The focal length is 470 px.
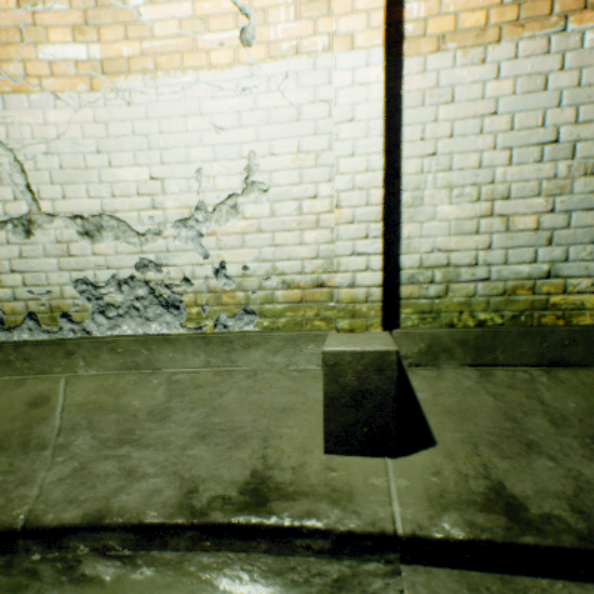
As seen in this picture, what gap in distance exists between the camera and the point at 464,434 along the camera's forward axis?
2453 mm

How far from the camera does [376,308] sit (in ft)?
9.59

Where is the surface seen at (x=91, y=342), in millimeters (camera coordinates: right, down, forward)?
(-1382, 311, 2990)

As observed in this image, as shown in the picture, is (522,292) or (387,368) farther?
(522,292)

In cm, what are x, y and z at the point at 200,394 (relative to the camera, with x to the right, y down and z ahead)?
(-60, 61, 280)

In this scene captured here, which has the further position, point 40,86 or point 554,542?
point 40,86

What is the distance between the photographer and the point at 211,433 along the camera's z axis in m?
2.50

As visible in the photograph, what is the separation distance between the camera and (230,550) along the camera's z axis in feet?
5.69

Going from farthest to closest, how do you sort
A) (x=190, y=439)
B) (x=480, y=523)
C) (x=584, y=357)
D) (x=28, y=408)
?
(x=584, y=357), (x=28, y=408), (x=190, y=439), (x=480, y=523)

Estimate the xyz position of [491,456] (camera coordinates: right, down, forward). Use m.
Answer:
(0.89, 0.76, 2.28)

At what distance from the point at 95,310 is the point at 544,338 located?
2.78 metres

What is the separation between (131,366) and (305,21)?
237 centimetres

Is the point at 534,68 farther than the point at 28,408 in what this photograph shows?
Yes

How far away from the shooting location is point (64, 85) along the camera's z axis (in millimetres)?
3017

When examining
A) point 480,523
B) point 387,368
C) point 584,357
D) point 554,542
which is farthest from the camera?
point 584,357

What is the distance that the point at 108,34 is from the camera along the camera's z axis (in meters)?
3.05

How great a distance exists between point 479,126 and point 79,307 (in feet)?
8.84

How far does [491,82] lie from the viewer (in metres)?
3.02

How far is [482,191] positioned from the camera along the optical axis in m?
3.05

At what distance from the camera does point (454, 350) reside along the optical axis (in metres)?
2.99

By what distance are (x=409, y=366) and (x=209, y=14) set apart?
2471 mm

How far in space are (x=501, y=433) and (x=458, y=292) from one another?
3.08 feet

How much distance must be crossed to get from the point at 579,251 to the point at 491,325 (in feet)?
1.98
